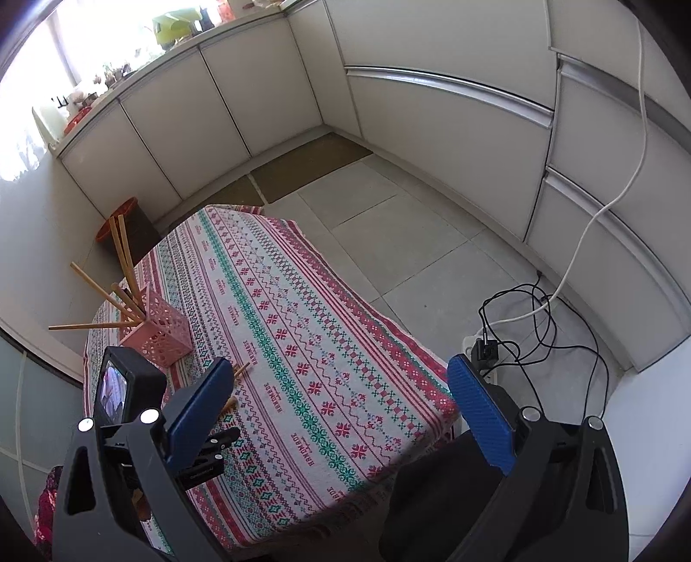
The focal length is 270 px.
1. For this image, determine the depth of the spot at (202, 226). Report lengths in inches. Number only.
20.9
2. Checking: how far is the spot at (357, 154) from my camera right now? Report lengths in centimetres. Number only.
104.7
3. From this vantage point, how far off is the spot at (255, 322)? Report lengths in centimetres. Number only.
35.1
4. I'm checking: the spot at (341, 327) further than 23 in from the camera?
nope
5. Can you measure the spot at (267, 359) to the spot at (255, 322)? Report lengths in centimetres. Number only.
6.0
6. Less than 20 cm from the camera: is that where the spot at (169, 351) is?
nope
